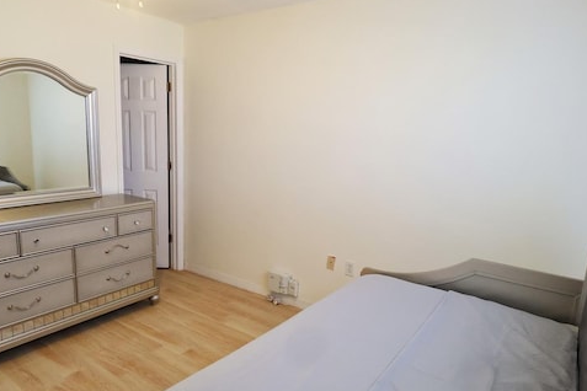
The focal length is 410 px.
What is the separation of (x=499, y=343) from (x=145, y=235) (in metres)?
2.39

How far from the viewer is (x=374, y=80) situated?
281 centimetres

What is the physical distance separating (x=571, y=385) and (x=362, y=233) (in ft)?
5.63

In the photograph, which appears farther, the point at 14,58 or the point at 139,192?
the point at 139,192

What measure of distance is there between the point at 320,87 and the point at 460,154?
3.52ft

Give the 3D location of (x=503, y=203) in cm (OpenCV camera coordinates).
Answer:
(122, 5, 249)

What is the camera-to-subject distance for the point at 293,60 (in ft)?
10.2

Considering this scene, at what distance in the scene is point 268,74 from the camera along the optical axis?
3.25m

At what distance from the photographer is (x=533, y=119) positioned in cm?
238

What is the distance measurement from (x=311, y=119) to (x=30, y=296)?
7.33ft

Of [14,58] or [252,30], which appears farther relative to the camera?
[252,30]

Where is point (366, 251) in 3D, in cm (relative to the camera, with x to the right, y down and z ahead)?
(52, 41, 298)

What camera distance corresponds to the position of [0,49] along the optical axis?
247 cm

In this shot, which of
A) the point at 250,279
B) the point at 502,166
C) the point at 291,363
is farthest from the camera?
the point at 250,279

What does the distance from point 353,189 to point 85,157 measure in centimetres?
204

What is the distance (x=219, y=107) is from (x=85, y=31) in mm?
1175

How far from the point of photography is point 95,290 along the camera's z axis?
267 centimetres

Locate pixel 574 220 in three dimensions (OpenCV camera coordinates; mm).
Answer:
(1494, 139, 2317)

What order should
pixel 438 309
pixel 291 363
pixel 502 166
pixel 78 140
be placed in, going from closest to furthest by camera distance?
pixel 291 363 < pixel 438 309 < pixel 502 166 < pixel 78 140

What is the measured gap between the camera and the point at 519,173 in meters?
2.43

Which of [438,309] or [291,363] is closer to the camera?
[291,363]

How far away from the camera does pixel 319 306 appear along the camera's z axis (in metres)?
1.72

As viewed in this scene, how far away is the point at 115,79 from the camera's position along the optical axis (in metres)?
3.16
